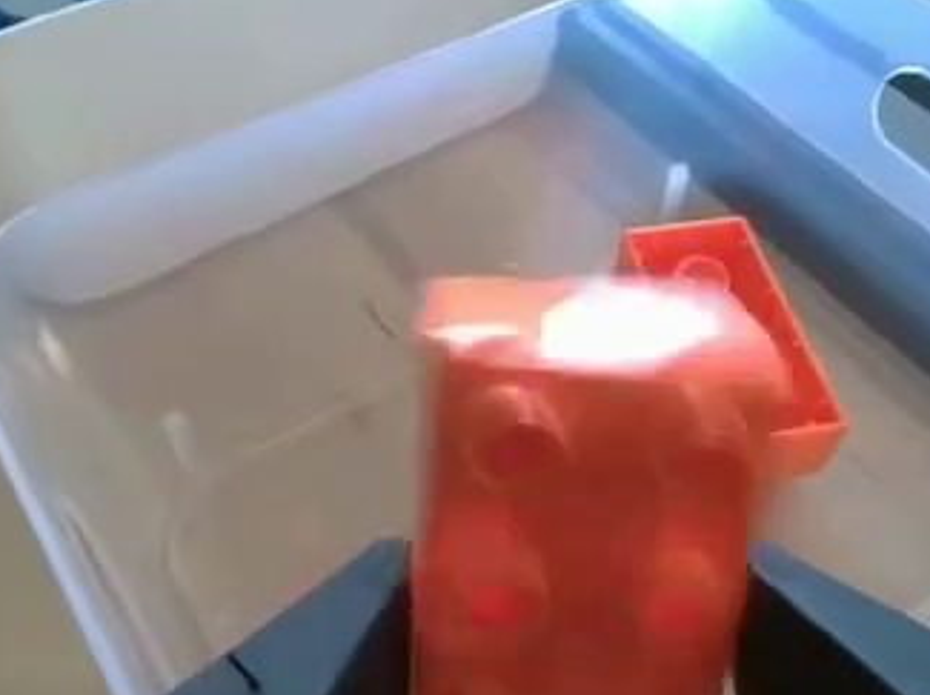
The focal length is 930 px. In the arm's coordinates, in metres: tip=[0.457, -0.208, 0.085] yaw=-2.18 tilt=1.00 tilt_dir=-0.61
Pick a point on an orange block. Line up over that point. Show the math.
Orange block: at (576, 587)
Going straight down, the gripper lands at: (581, 573)
Gap right in the image ≈ -0.003 m
Gap up in the image ≈ -0.011 m
Image right, in the arm's axes = (cos(yaw), sin(yaw)) = (cos(-2.18), sin(-2.18)) = (-0.572, -0.820)
Image up, in the arm's axes = (-sin(yaw), cos(yaw)) = (0.820, -0.572)
Move = gap right × image right + gap up × image up = -0.003 × (-0.572, -0.820) + (-0.011) × (0.820, -0.572) = (-0.007, 0.009) m
Goal = tip + move = (0.457, -0.208) + (-0.007, 0.009) = (0.450, -0.199) m
Length of the move = √((-0.007)² + 0.009²) = 0.011 m
Lined up before moving (within 0.02 m)? 0.011 < 0.02, so yes
